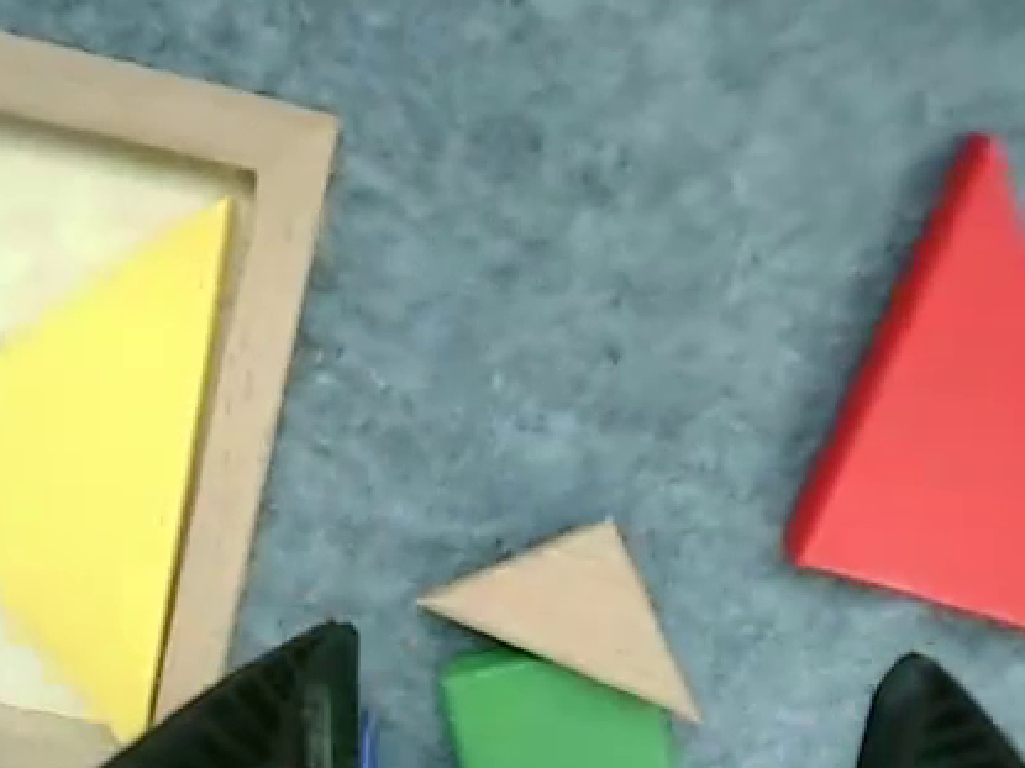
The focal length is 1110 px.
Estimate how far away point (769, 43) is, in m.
0.16
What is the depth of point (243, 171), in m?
0.16
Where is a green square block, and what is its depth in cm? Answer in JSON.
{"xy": [554, 751], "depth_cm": 18.8}
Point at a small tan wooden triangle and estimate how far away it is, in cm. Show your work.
Location: (574, 608)
Endpoints: (556, 663), (614, 527)
Apparent size = √((614 - 556)² + (663 - 527)²) = 148 px
True size ≈ 2.4 cm
Depth = focal length · true size / apparent size = 1110 · 2.4 / 148 = 18.0 cm
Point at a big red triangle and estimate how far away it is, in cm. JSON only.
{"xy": [981, 450], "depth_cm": 17.1}
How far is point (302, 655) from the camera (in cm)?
11.4
